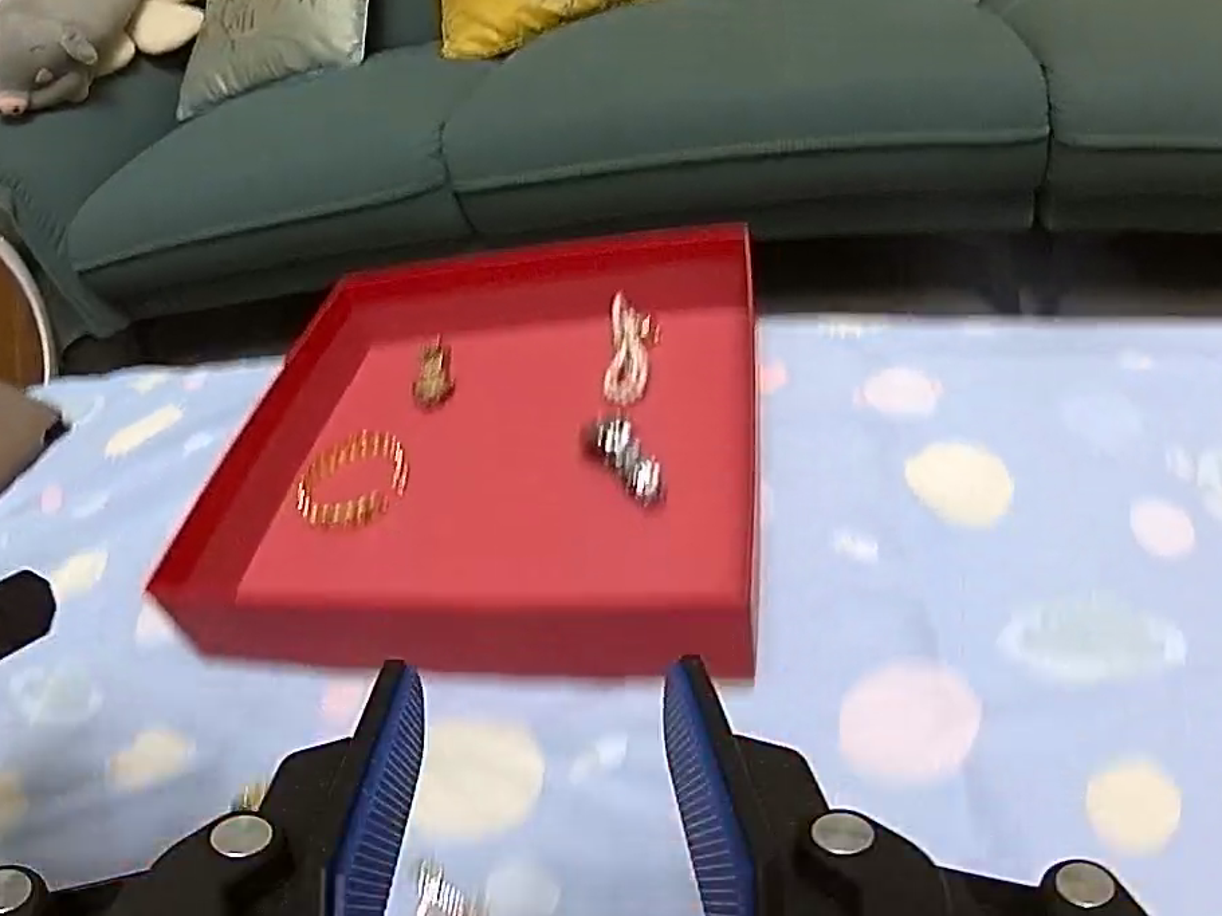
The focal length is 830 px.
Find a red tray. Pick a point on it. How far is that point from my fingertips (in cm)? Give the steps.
Where the fingertips would meet: pixel (546, 690), depth ≈ 12.9 cm
Red tray: pixel (513, 557), depth ≈ 34.5 cm
Ahead = object depth - fingertip depth = 34.5 - 12.9 = 21.6 cm
Right of the fingertips ≈ -1.2 cm
Down from the fingertips ≈ 0.3 cm
Straight-line distance = √(ahead² + right² + down²) = √(21.6² + (-1.2)² + 0.3²) = 21.6 cm
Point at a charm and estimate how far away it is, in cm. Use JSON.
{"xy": [431, 388], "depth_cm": 43.9}
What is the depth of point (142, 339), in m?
1.506
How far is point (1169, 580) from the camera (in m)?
0.242
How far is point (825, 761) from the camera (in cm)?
24.1
